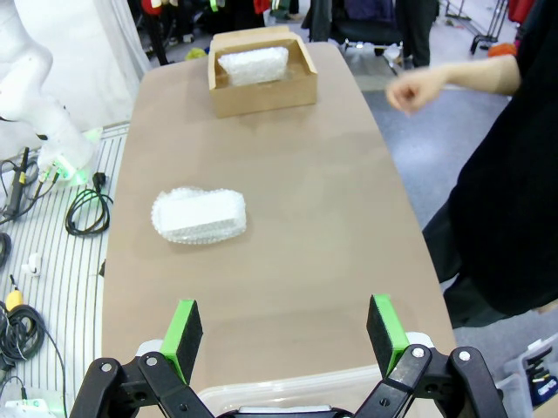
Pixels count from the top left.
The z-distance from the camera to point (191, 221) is 49.3 cm.
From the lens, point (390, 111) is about 200.6 cm away.
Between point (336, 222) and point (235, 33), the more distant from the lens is point (235, 33).
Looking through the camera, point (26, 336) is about 56.9 cm away.
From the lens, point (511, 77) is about 45.8 cm away.
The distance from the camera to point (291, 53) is 79.0 cm.
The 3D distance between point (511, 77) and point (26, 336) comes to 122.9 cm.
